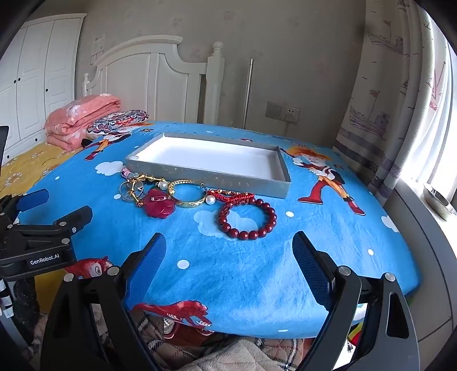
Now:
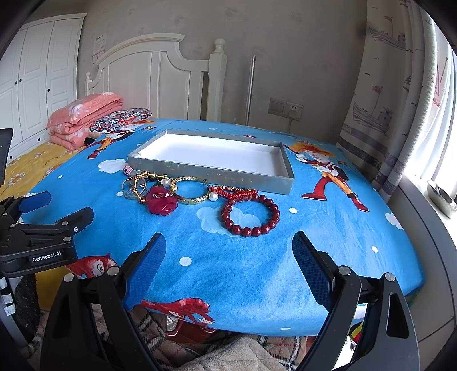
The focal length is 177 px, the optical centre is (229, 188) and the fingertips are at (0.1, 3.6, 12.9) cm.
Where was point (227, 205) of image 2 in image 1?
[225, 209]
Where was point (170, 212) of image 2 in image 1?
[168, 215]
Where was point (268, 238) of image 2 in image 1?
[265, 241]
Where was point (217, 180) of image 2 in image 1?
[214, 184]
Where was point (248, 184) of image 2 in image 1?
[245, 188]
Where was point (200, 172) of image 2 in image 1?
[198, 175]
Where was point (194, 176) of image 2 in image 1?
[192, 180]
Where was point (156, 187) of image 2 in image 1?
[153, 190]
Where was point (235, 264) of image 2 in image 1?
[232, 267]
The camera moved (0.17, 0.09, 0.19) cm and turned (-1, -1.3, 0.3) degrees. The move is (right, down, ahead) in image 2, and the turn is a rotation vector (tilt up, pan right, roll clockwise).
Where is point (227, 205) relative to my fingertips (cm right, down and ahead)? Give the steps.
In image 1: (225, 209)
Lens distortion: small
Without the rotation = (225, 209) rotated by (1, 1.3, -0.3) degrees = (229, 206)
Parallax in x = 229 − 227 = 2 px, too small to triangulate
Depth ≈ 22.8 cm
Right of the camera = (x − centre x) × depth / focal length = (227 − 229) × 22.8 / 177 = -0.3 cm
Down from the camera = (y − centre y) × depth / focal length = (205 − 188) × 22.8 / 177 = 2.2 cm
Offset = (right, down, depth) − fingertips = (-0.3, 2.2, 22.8) − (0.1, 3.6, 12.9) = (-0.4, -1.4, 9.9) cm
Between the fingers? no
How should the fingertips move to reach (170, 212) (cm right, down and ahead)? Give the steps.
In image 1: (168, 215)
Lens distortion: small
Without the rotation = (168, 215) rotated by (1, 1.3, -0.3) degrees = (173, 212)
Parallax in x = 173 − 170 = 3 px, too small to triangulate
Depth ≈ 20.8 cm
Right of the camera ≈ -7.3 cm
Down from the camera ≈ 2.9 cm
Offset = (right, down, depth) − fingertips = (-7.3, 2.9, 20.8) − (0.1, 3.6, 12.9) = (-7.4, -0.7, 7.9) cm
Between the fingers? no
